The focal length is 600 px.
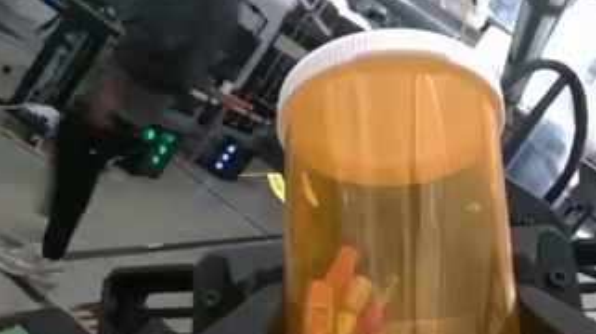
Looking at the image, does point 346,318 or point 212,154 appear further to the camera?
point 212,154

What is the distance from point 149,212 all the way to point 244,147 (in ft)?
5.899

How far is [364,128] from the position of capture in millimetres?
99

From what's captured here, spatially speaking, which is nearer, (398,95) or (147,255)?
(398,95)

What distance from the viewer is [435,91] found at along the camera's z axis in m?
0.101

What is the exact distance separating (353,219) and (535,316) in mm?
32

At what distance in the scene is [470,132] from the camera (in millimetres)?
100

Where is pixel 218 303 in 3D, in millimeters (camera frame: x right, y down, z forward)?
(-23, 40, 176)

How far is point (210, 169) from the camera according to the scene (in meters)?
5.761

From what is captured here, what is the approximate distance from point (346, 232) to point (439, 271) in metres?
0.016

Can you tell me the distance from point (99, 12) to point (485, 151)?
4.446 meters

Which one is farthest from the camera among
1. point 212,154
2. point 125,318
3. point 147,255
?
point 212,154

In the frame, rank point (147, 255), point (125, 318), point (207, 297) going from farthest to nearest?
1. point (147, 255)
2. point (125, 318)
3. point (207, 297)

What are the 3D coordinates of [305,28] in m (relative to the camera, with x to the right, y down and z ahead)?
(0.080, -1.226, 5.487)

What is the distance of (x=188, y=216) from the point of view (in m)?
4.526

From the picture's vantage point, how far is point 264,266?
6.94 inches

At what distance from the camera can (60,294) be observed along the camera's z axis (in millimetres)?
2586

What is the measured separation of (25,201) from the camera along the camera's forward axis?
10.539 feet

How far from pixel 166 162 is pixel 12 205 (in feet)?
6.657

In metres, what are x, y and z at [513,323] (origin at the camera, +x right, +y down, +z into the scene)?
(0.035, 0.025, 0.092)

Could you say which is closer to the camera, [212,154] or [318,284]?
[318,284]

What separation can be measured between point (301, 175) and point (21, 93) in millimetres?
4606

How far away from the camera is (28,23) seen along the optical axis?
557.8cm
